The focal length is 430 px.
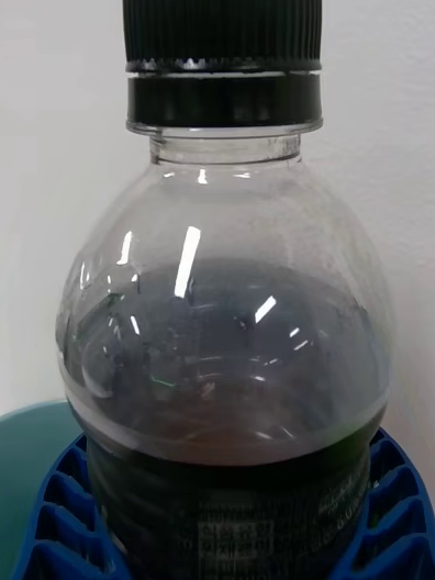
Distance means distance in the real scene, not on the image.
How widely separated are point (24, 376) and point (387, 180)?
351 millimetres

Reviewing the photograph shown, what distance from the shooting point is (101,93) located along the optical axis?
0.724 ft

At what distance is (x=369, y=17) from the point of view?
15.5cm

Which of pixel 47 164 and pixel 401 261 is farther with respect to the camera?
pixel 47 164

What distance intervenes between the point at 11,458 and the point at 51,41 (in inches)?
11.06

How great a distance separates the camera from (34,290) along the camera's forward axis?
1.084ft

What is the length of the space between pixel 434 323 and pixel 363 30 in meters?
0.120

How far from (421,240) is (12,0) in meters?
0.241

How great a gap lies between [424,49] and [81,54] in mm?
162

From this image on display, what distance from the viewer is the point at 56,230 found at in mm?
286

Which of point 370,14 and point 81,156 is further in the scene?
point 81,156

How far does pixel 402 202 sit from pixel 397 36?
6.1 cm

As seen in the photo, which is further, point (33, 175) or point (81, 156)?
point (33, 175)

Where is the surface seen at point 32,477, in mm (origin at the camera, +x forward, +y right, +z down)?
(328, -139, 141)

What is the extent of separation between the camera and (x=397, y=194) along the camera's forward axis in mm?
171

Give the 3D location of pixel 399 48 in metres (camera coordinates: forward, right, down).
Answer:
(0.154, 0.067, -0.089)

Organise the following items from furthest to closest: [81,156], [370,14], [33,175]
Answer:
[33,175], [81,156], [370,14]

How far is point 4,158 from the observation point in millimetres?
283

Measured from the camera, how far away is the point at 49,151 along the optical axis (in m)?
0.258

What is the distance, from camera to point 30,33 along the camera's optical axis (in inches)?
9.03

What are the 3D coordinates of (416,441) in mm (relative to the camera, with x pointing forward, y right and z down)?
(207, 96, 73)

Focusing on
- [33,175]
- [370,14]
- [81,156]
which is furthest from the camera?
[33,175]

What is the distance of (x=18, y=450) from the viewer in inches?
12.74
